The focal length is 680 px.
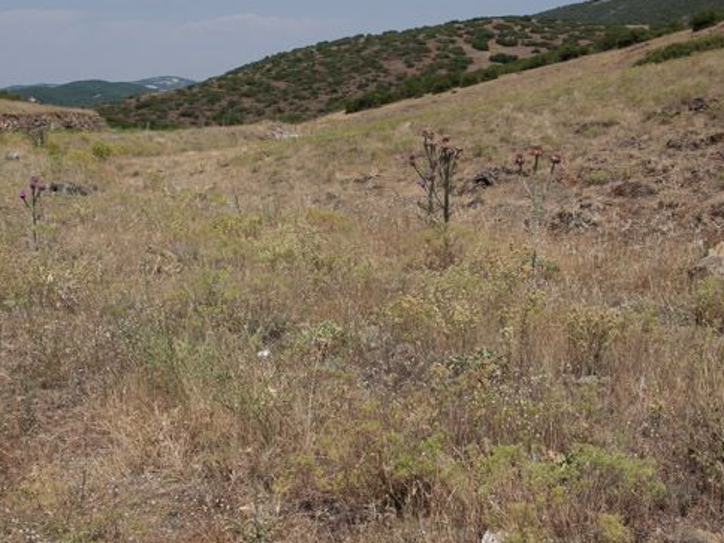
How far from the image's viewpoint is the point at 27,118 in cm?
2536

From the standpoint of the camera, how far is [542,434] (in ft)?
9.96

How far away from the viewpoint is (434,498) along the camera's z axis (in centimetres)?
264

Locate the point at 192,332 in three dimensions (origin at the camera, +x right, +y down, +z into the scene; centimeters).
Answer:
(-107, 38, 424)

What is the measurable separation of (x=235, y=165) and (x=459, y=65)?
28.4 metres

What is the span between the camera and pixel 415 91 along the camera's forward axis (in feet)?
94.1

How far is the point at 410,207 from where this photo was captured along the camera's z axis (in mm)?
9704

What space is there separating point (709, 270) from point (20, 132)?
21.1m

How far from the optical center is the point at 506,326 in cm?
412

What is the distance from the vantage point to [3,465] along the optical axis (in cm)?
293

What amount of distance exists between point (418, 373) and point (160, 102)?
4243cm

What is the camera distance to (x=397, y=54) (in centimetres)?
4624

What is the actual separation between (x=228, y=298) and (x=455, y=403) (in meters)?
2.18

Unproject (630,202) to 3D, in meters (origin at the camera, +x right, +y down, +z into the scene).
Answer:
(3.55, -0.93, 9.14)

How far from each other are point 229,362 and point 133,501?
42.8 inches

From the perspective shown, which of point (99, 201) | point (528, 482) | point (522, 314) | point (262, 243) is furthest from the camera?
point (99, 201)

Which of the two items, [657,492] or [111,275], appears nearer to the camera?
[657,492]

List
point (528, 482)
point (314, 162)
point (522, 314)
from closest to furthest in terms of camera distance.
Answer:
point (528, 482) → point (522, 314) → point (314, 162)

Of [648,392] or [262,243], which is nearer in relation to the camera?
[648,392]

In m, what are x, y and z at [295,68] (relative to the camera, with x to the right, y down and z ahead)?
(-4.82, -14.69, 47.84)

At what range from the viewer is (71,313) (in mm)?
4743

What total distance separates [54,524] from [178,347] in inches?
49.7

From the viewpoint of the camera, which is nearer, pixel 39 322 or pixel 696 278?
pixel 39 322
